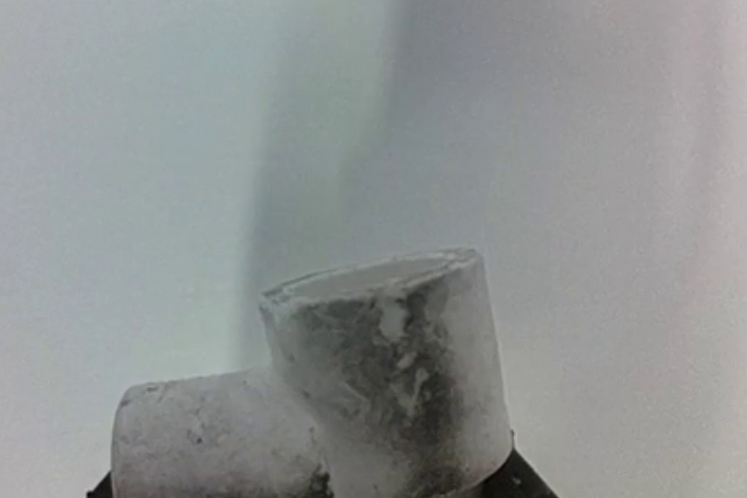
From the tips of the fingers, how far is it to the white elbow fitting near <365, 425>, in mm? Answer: 26 mm.
